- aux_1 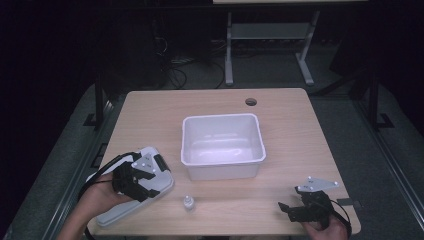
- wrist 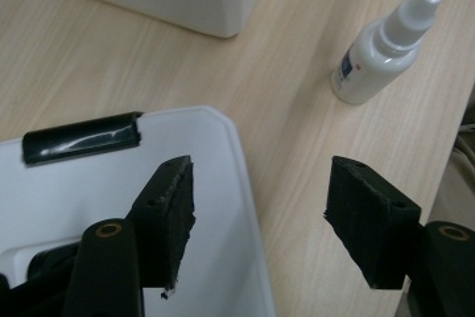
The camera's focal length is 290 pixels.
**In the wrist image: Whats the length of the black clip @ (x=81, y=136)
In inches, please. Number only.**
2.6

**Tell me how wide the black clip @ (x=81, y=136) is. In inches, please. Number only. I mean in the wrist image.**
0.8

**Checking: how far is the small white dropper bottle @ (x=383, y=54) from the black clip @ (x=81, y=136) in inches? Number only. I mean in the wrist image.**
6.6

